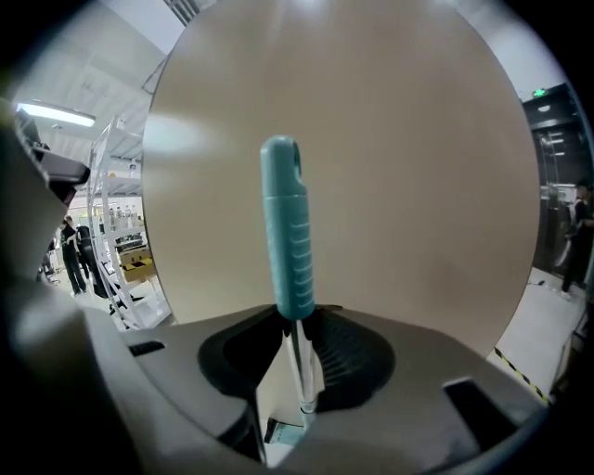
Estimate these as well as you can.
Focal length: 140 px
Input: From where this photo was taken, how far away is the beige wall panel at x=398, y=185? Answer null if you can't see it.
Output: about 12.7 cm
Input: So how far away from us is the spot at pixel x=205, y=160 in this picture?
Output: about 15.8 cm
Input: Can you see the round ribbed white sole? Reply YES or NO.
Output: NO
